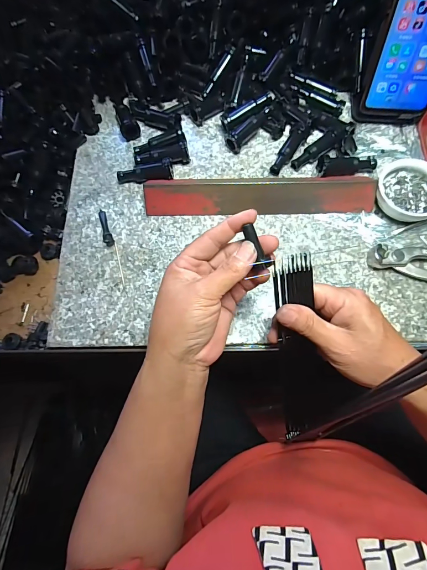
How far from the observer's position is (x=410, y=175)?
0.379 meters

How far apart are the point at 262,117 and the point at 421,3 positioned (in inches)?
7.19

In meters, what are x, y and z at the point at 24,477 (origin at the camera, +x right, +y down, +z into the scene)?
(-0.602, 0.613, 1.031)

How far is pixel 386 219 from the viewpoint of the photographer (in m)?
0.372

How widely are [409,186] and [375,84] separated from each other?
0.413 ft

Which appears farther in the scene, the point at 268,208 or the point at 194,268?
the point at 268,208

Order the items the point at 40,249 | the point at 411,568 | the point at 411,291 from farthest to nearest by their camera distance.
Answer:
the point at 40,249
the point at 411,291
the point at 411,568

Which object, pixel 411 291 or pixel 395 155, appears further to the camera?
pixel 395 155

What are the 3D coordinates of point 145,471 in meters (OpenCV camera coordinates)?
(-0.053, 0.146, 0.254)

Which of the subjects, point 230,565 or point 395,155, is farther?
point 395,155

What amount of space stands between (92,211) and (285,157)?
0.795ft

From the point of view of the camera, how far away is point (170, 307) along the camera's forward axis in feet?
0.787

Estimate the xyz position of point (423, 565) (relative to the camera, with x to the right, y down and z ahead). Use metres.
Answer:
(0.127, 0.170, 0.196)

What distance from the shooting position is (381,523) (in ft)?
0.764

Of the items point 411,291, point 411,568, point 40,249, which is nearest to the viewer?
point 411,568

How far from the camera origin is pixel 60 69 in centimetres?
40.3

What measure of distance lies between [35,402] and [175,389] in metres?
0.997

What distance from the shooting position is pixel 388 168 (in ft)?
1.205

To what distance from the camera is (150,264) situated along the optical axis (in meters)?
0.364

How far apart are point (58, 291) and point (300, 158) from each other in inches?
12.58

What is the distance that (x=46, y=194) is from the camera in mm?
407

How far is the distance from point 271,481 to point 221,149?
37.6cm

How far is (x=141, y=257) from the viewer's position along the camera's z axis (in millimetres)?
366
